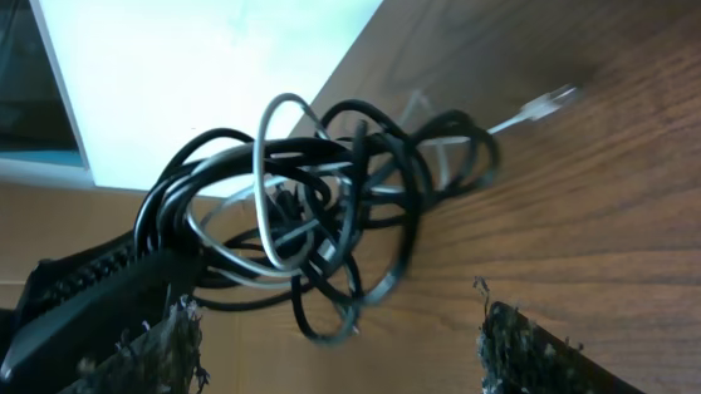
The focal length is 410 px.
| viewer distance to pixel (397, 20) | 41.9 centimetres |
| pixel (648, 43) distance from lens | 20.2 centimetres |
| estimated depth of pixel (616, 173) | 20.9 centimetres |
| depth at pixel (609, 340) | 20.4 centimetres |
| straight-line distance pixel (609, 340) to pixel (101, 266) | 23.7 centimetres |
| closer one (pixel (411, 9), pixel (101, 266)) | pixel (101, 266) |
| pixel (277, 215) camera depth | 17.1 centimetres |
